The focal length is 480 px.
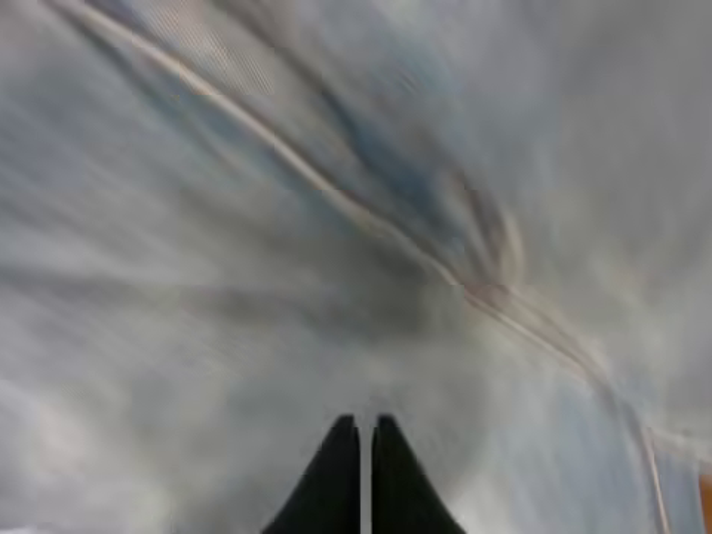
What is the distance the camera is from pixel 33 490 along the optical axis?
0.536 feet

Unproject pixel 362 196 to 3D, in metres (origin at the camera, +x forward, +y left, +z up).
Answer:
(0.147, -0.002, 0.022)

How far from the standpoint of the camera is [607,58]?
0.479 feet

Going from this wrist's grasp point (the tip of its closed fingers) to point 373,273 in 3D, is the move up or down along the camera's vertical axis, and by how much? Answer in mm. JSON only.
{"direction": "up", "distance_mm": 32}

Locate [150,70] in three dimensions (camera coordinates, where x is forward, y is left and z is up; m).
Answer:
(0.123, 0.052, 0.050)

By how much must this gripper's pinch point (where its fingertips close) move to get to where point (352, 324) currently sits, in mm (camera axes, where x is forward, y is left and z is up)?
(68, 3, 15)

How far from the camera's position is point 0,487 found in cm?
16.0

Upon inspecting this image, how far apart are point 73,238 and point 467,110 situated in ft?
0.390

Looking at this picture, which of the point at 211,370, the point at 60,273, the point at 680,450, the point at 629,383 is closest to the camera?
the point at 60,273

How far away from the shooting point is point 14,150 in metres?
0.124

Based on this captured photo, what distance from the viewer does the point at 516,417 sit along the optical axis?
0.196 m

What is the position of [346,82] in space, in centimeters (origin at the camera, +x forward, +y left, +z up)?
(13.4, 0.3, 5.1)

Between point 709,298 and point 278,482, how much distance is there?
190 millimetres

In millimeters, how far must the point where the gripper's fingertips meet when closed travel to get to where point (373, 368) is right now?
77

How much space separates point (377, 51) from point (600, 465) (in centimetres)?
20.5

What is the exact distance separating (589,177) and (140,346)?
157 mm

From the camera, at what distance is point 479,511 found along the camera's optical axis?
0.700 feet

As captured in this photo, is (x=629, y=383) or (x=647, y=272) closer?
(x=647, y=272)

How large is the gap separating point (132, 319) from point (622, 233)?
0.554 feet

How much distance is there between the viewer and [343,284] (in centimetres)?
15.7

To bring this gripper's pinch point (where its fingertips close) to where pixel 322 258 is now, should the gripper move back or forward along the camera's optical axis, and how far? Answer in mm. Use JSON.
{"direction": "forward", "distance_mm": 57}

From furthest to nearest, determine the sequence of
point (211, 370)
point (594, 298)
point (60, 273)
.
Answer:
point (594, 298), point (211, 370), point (60, 273)

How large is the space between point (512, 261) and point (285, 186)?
8.2cm

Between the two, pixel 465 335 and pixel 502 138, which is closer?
pixel 502 138

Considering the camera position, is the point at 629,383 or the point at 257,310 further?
the point at 629,383

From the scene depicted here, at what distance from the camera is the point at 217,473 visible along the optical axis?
0.176 meters

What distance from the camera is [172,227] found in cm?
14.0
